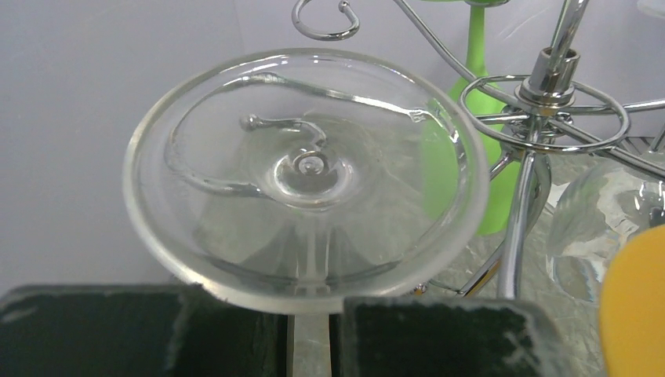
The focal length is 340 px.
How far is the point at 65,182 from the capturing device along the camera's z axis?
289 millimetres

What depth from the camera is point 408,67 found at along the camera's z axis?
1.956 ft

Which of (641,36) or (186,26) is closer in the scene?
(186,26)

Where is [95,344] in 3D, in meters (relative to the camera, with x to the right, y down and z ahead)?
(-0.022, 0.014, 0.031)

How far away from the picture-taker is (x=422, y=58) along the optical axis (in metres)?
0.582

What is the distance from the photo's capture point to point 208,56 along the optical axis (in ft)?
1.650

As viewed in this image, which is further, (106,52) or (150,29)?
(150,29)

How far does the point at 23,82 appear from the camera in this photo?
0.249 meters

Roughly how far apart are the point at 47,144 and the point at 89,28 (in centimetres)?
11.3

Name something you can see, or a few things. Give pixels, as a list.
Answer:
- clear wine glass [306, 173]
- wine glass rack [549, 86]

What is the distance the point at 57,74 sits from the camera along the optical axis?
27.3 cm

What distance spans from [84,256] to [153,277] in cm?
11.1

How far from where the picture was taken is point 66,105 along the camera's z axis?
0.283m

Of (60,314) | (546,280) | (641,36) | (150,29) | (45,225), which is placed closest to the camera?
(60,314)

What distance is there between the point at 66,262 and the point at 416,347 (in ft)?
1.184

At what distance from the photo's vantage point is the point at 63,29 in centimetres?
27.5

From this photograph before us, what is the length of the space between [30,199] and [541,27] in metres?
0.676

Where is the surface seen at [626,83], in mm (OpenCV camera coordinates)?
(502, -182, 570)
